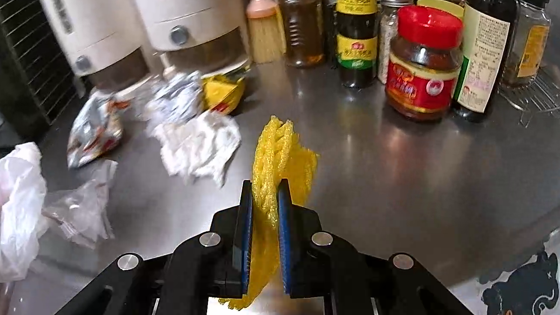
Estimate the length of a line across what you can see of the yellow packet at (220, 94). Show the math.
True span ≈ 4.4 cm
Edges: (204, 92), (241, 98)
Apparent span = √((241 - 204)² + (98 - 92)²) = 37 px
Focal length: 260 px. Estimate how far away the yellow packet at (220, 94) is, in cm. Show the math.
Distance from the camera = focal length × true span / apparent span = 260 × 4.4 / 37 = 30.9 cm
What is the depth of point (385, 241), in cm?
17.3
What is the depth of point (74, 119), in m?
0.399
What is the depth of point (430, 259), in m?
0.151
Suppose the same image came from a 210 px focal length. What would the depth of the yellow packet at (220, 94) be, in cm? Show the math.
Distance from the camera = focal length × true span / apparent span = 210 × 4.4 / 37 = 25.0 cm
